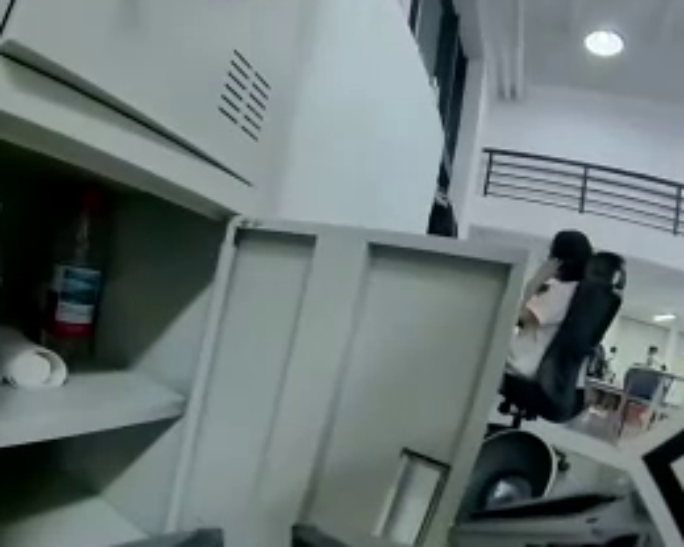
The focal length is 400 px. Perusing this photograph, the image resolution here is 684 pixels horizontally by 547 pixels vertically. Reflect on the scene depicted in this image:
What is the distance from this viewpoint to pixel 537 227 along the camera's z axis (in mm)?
5627

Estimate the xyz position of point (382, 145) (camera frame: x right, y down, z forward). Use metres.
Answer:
(0.062, -0.187, 0.590)

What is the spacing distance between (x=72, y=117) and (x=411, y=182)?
60.7cm

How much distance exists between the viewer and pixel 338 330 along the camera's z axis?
0.331m

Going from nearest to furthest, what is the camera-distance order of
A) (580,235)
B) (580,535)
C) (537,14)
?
(580,535)
(580,235)
(537,14)

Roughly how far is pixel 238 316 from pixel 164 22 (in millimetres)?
257

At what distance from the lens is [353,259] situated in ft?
1.099

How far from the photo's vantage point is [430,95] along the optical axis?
2.413 feet

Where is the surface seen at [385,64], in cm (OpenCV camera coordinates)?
(6.5, -28.2, 52.8)

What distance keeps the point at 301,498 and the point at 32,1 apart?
412 millimetres

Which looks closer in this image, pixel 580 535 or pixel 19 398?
pixel 580 535

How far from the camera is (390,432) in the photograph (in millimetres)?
314

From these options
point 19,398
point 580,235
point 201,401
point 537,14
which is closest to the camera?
point 19,398

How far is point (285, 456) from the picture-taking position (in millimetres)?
332

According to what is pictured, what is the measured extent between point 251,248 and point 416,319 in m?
0.168

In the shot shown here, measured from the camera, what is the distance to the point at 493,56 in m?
5.443

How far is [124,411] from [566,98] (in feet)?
22.880

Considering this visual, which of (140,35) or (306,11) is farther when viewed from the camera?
(306,11)

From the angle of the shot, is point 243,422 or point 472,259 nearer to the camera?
point 472,259

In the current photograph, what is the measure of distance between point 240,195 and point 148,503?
40.1 centimetres

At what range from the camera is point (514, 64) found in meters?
5.385

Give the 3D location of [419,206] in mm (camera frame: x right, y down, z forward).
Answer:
(155, -134, 813)

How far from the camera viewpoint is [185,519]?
0.355m
